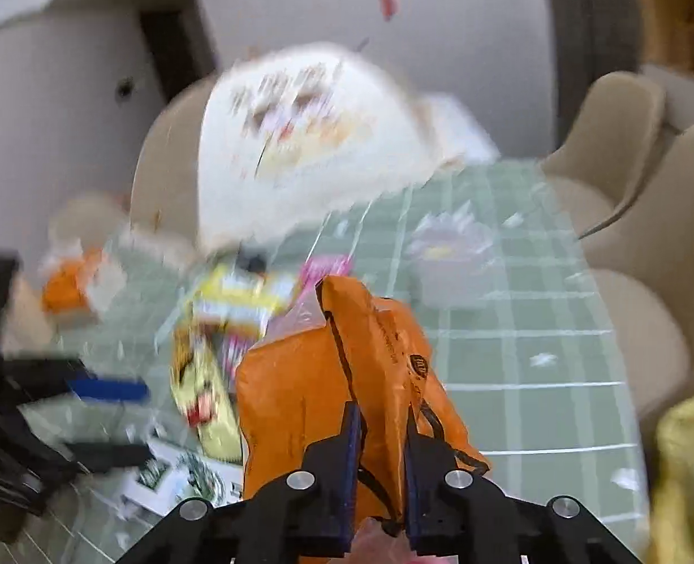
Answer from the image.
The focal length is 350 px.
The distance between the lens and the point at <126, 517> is 19 centimeters.
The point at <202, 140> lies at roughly 43 centimeters from the camera.
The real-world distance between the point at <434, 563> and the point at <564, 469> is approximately 10 centimeters.
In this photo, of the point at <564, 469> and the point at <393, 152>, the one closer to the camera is the point at <564, 469>.
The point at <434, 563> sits 12 centimeters from the camera.
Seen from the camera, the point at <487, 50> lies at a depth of 144 centimeters.
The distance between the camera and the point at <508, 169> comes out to 46 centimeters.
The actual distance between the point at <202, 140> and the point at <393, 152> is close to 27 centimeters.
